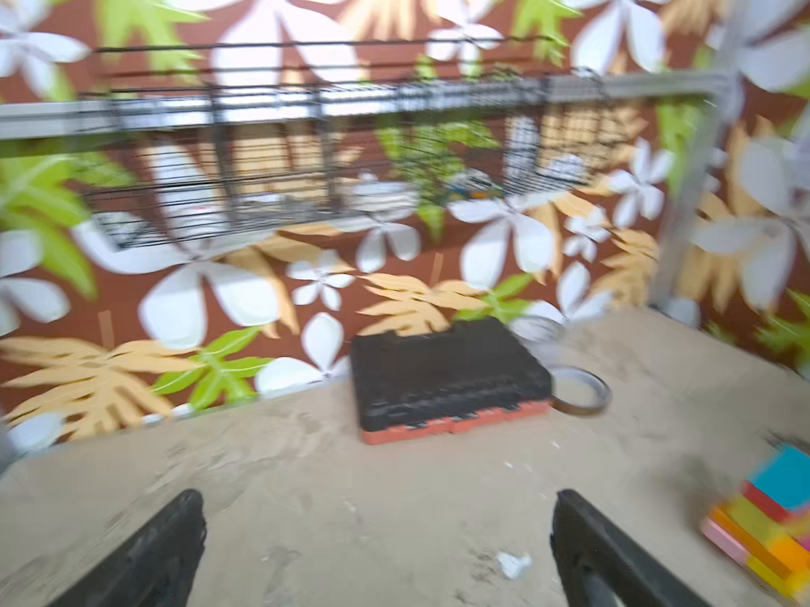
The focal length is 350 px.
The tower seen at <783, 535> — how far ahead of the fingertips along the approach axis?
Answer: Something like 118 mm.
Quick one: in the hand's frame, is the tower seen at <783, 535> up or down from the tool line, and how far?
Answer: Move the gripper 198 mm down.
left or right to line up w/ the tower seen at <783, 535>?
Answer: My answer: right.
